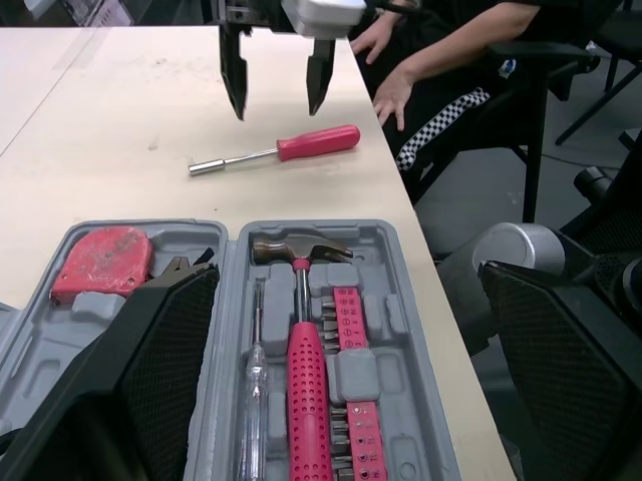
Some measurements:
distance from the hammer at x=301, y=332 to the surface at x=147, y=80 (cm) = 43.7
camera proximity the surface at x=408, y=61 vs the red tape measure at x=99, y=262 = red tape measure at x=99, y=262
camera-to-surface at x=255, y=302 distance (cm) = 26.2
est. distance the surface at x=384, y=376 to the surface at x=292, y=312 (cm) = 6.8
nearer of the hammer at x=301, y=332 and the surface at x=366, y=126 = hammer at x=301, y=332
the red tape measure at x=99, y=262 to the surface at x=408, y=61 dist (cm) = 72.7
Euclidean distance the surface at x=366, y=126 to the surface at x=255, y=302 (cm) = 26.0
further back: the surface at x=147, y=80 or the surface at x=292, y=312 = surface at x=147, y=80
